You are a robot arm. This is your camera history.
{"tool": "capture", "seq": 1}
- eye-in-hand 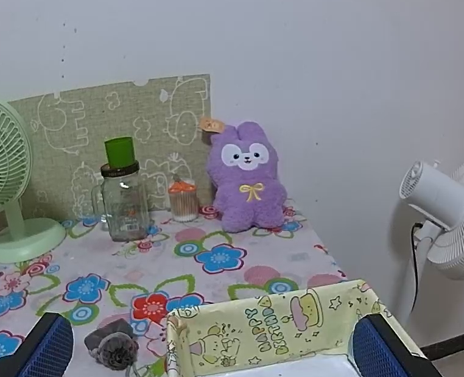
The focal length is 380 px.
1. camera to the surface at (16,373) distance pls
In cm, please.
~7.4 centimeters
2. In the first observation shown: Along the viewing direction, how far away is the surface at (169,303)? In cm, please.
~49.4 centimeters
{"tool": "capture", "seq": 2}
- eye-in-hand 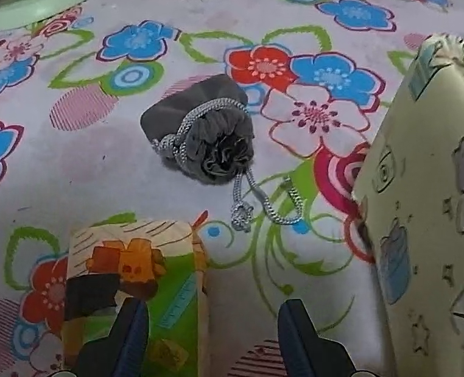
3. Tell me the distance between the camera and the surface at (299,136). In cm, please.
~22.0 centimeters
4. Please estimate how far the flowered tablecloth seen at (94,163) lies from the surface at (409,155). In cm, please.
~17.2 centimeters
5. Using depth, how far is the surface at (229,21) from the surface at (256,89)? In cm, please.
~12.2 centimeters
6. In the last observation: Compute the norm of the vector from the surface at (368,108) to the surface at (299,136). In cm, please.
~5.9 centimeters
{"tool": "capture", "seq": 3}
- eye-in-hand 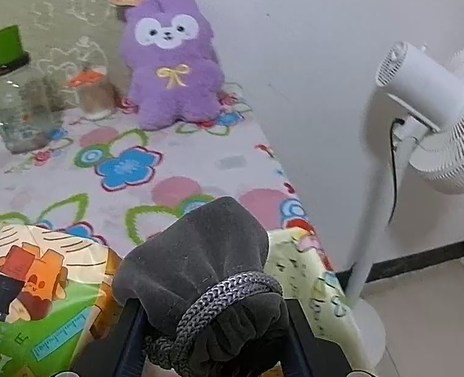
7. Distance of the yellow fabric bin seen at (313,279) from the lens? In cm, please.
~18.4 centimeters
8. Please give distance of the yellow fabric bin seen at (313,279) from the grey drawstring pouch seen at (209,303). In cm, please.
~10.1 centimeters
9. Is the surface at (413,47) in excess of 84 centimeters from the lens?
nope
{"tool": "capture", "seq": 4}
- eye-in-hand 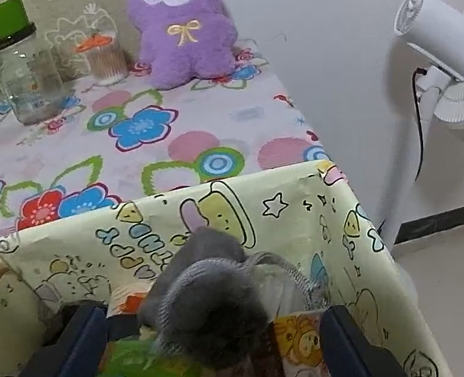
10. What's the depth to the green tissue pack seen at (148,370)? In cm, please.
~14.8 centimeters
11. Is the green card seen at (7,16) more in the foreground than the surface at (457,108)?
yep
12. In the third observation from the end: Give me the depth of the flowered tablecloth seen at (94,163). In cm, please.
~21.3 centimeters
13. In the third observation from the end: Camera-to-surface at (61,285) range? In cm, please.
~16.1 centimeters
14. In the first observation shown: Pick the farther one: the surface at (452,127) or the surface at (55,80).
the surface at (452,127)
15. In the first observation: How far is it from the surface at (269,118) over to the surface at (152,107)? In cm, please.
~24.6 centimeters
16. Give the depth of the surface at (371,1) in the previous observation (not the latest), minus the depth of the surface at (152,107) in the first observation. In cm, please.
-14.1 centimeters
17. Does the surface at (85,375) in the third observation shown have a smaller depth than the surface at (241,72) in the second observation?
yep
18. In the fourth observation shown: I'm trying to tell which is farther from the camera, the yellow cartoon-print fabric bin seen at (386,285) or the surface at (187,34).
the surface at (187,34)
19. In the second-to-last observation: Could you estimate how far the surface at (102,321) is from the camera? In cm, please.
~11.5 centimeters
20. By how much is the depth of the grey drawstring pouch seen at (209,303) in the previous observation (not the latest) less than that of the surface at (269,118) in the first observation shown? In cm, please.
69.0 centimeters
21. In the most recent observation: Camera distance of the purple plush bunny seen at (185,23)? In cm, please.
~46.3 centimeters
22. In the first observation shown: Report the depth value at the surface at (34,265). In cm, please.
~60.2 centimeters
